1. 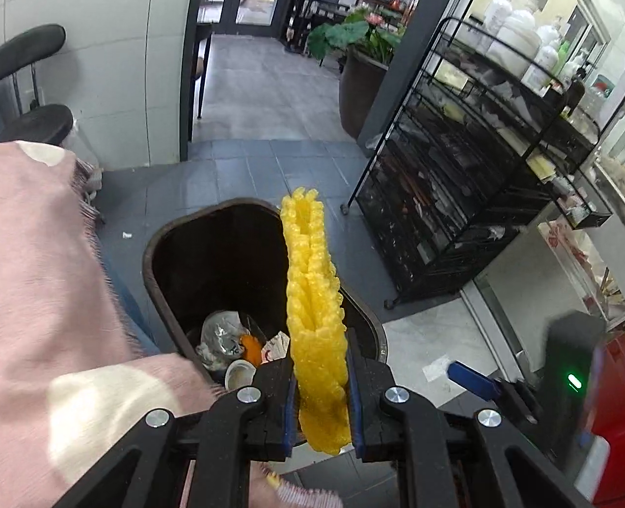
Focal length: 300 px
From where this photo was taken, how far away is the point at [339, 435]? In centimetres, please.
about 9.3cm
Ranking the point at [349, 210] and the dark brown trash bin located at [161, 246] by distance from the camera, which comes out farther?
the point at [349, 210]
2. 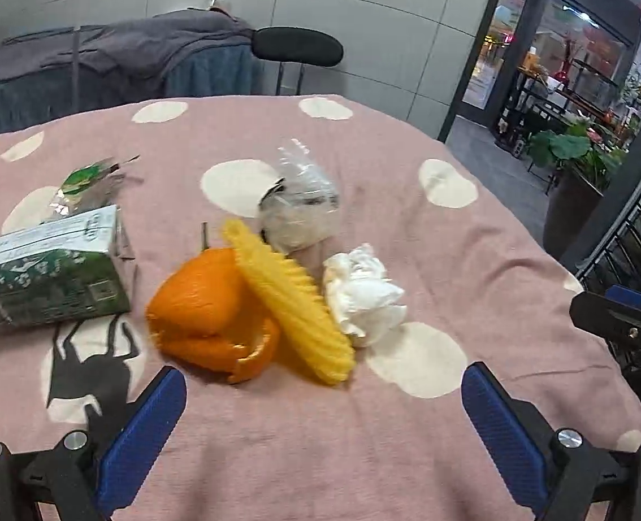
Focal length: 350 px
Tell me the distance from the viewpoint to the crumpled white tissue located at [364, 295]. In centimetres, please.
about 20.3cm
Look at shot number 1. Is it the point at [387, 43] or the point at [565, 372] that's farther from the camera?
the point at [387, 43]
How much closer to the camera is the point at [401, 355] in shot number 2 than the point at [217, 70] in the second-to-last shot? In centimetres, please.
210.6cm
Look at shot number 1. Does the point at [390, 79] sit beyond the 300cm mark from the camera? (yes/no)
no
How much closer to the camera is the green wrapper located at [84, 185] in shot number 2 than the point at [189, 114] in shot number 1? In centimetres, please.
89.5cm
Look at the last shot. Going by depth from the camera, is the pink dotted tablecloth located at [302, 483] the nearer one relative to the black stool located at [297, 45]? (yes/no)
yes
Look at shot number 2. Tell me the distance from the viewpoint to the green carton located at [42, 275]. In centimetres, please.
about 13.4cm
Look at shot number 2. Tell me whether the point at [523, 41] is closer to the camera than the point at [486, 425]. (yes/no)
no
